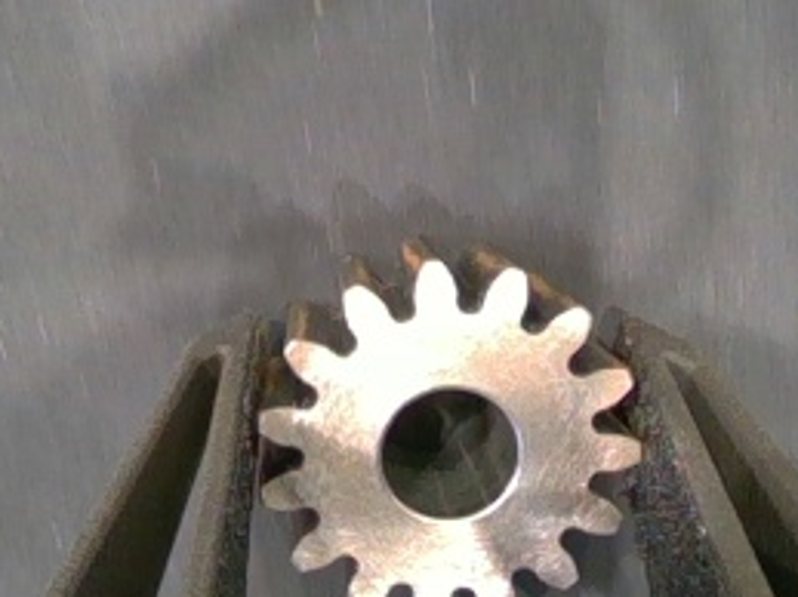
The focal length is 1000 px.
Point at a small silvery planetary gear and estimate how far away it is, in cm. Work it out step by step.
Position in the image: (451, 441)
Edges: (407, 585), (500, 259)
Size in the image = √((500 − 407)² + (585 − 259)²) = 339 px
Actual size ≈ 3.8 cm
Depth = focal length × actual size / size in the image = 1000 × 3.8 / 339 = 11.2 cm
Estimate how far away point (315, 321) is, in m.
0.12
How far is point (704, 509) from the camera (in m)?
0.09
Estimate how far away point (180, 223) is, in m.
0.12
